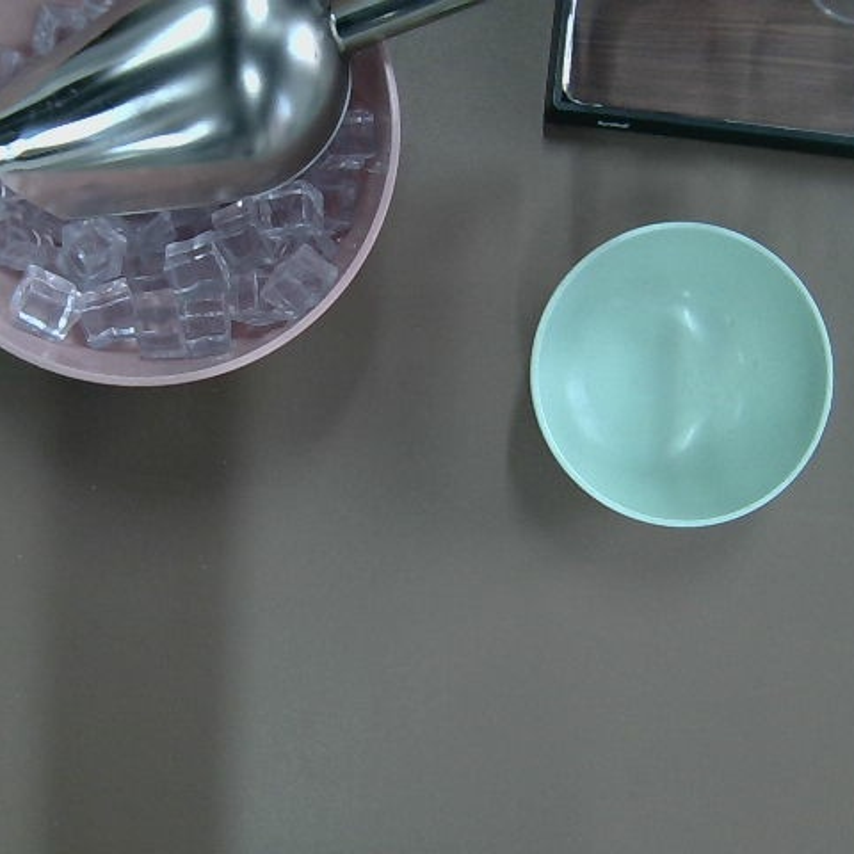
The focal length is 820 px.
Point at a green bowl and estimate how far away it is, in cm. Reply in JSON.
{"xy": [682, 354], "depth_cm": 41.3}
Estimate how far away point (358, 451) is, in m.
0.413
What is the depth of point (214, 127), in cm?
31.5
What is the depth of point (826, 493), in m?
0.423
